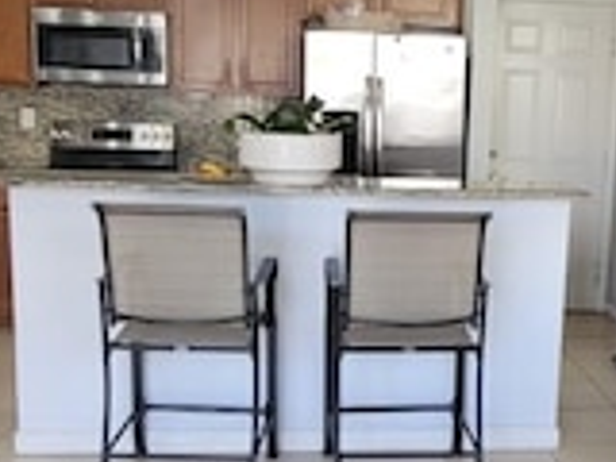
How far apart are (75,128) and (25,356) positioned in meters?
2.47

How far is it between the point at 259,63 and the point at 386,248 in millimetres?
2829

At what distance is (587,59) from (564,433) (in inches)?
109

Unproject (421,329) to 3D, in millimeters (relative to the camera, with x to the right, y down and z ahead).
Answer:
(407, 337, 3396)

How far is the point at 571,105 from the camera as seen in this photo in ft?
19.8

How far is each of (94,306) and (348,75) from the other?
2.34 m

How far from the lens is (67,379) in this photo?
391 cm

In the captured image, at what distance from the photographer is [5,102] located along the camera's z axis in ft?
20.1

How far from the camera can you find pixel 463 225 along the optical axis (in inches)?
129

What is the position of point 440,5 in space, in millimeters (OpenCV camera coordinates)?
(806, -1312, 5788)

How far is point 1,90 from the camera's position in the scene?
610cm

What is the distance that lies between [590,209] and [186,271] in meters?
3.57

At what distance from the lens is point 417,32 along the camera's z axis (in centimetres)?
552

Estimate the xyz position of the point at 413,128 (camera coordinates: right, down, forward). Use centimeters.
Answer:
(62, -57, 557)

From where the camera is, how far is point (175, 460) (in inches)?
152

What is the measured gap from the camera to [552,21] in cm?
594

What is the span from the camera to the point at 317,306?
3843 mm
